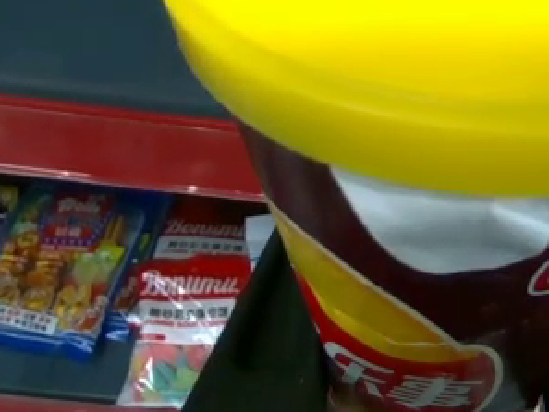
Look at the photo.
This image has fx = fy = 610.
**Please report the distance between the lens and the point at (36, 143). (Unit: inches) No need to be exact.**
13 inches.

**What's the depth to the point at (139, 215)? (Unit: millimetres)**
783 millimetres.

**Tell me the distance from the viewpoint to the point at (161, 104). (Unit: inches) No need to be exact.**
13 inches.

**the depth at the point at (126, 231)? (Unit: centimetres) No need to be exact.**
76 centimetres.

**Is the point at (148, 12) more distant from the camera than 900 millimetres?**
No.

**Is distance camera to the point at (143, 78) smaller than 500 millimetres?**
Yes.

